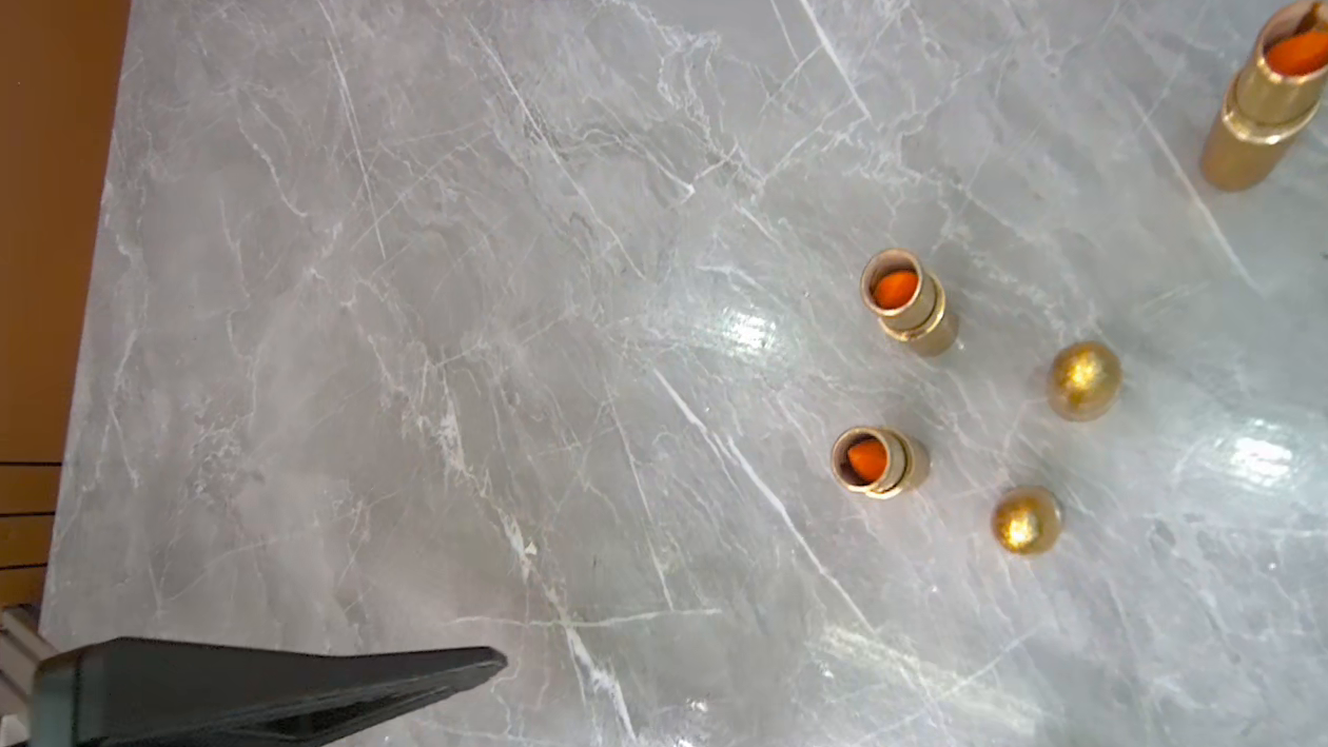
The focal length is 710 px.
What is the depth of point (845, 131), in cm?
24.8
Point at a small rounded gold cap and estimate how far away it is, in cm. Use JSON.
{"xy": [1084, 379], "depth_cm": 18.3}
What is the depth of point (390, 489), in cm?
34.3
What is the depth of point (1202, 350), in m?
0.20
